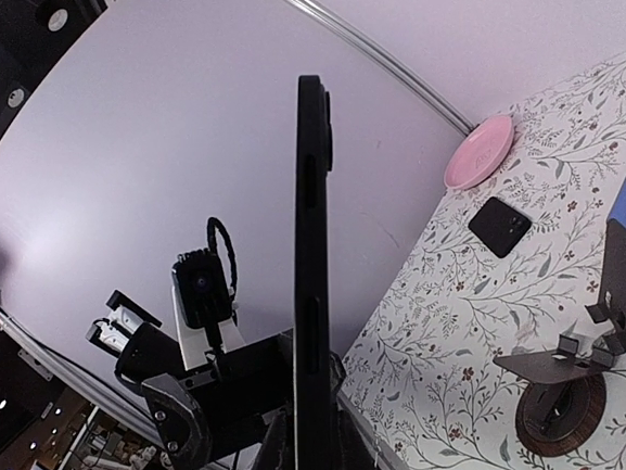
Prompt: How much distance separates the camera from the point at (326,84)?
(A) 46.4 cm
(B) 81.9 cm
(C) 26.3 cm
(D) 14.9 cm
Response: B

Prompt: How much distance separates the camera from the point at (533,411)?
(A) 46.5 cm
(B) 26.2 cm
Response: B

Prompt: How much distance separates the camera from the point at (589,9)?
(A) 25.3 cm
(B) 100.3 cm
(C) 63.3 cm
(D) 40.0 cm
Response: D

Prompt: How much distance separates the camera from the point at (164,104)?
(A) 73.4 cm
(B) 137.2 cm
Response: A

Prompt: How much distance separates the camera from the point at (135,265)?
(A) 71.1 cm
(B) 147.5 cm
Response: A

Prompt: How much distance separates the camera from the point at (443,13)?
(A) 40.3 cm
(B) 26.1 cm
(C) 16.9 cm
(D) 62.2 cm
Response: D

